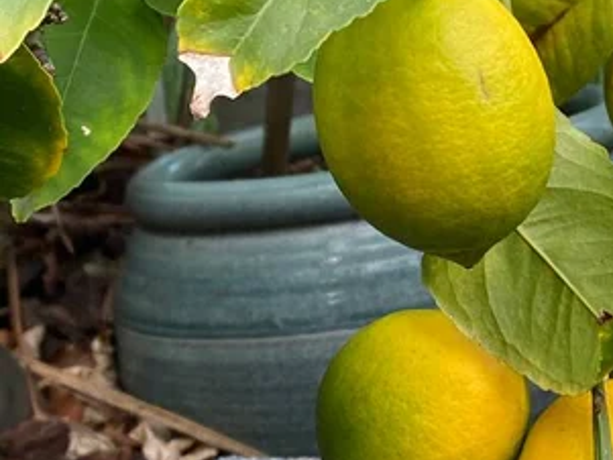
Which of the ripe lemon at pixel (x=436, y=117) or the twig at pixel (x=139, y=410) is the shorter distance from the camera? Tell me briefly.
the ripe lemon
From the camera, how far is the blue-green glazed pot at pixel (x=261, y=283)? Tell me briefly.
Estimated at 139 centimetres.
